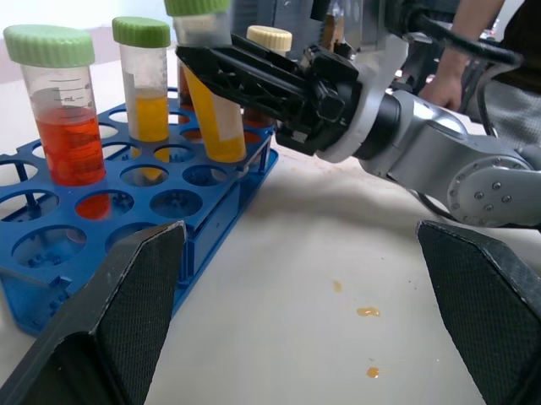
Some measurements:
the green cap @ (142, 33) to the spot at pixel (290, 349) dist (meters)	0.200
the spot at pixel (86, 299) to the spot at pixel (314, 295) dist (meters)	0.157
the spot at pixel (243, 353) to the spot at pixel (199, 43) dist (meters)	0.162
